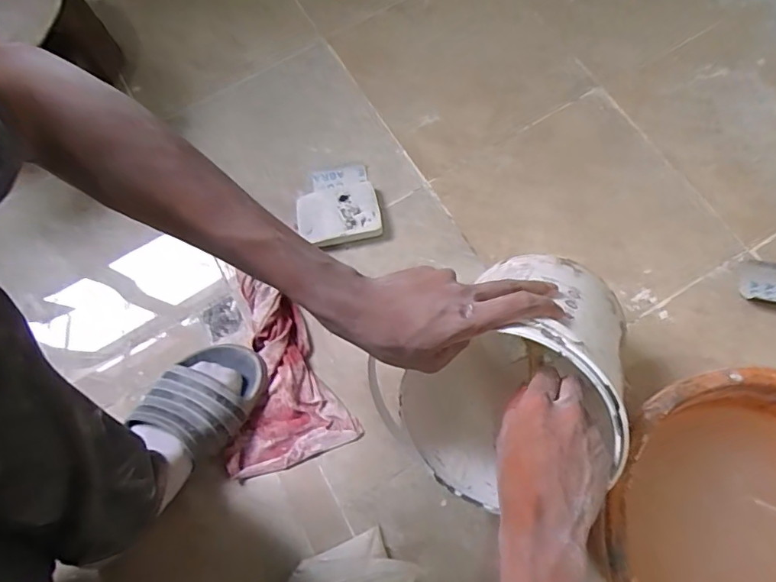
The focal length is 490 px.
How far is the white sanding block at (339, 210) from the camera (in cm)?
66.9
